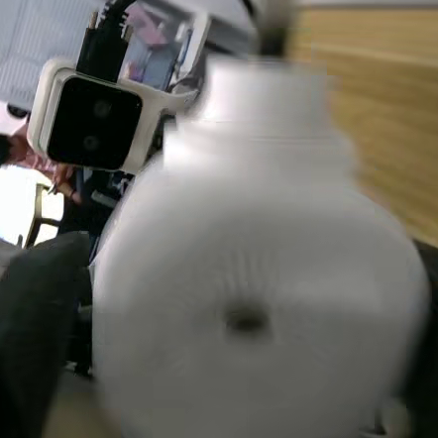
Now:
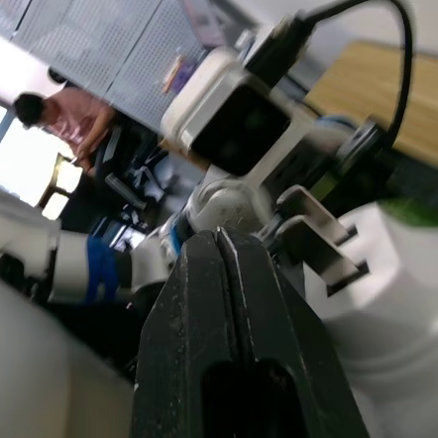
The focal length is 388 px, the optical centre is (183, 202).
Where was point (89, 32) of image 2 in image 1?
[34, 59]
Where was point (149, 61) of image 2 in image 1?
hidden
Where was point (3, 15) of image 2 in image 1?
out of view
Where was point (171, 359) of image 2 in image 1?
on the gripper
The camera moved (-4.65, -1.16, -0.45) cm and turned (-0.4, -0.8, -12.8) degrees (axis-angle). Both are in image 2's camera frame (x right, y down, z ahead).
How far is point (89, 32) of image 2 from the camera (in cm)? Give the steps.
In image 1: (34, 59)
Lens distortion: small
Without the rotation = (34, 59) rotated by (0.4, 0.8, 12.8) degrees = (75, 28)
Shift in x = 75 - 89 = -14 px
Pixels from centre = 75 - 183 = -108 px
Depth = (focal length * move right - pixels from centre * move ahead) / shift = (388 * (-4.65) - (-108) * (-0.45)) / (-14) = (-1804.2 - 48.6) / (-14) = -1852.8 / (-14) = 132.3 cm
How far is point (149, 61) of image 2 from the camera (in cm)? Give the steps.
In image 1: hidden, so can't triangulate
Depth: about 141.6 cm
